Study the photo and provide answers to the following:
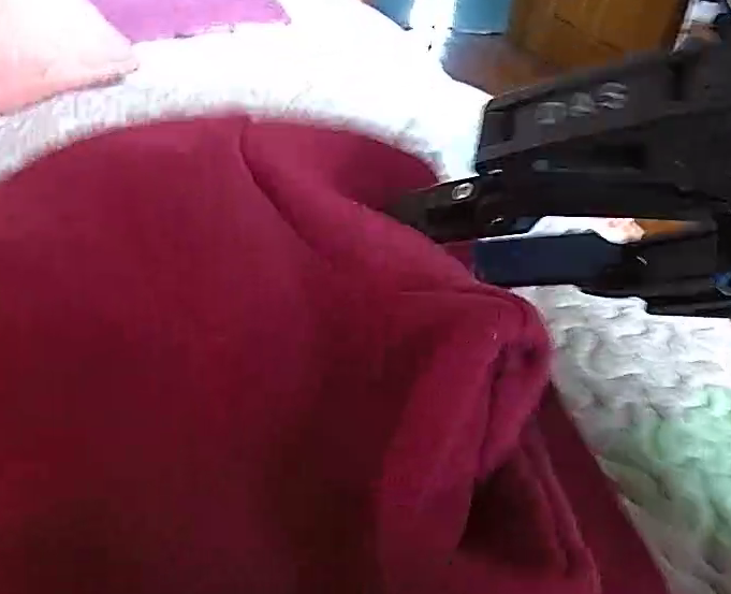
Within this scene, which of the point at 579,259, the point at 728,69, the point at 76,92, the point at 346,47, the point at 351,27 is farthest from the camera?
the point at 351,27

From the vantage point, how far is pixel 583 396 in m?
0.246

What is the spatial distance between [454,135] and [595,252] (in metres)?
0.259

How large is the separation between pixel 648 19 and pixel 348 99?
2.206 m

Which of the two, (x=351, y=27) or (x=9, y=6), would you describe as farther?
(x=351, y=27)

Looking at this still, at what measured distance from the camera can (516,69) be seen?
2658mm

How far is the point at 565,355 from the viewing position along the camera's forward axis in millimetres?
265

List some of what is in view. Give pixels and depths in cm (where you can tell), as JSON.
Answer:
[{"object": "heart-patterned quilt", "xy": [684, 423], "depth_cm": 23.9}, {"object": "dark red fleece garment", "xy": [169, 455]}]

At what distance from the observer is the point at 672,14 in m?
2.074

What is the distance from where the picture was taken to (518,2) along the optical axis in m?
2.943

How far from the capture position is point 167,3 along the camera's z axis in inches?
25.32

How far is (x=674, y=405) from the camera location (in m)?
0.247

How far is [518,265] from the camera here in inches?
8.53

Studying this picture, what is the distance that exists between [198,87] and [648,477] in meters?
0.427

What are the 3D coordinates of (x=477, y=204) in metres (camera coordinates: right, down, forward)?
(0.029, -0.026, 0.177)

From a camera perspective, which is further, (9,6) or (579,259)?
(9,6)

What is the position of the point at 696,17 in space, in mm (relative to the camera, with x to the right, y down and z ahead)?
(992, -964, 1817)

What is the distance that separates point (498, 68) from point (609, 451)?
2.640 meters
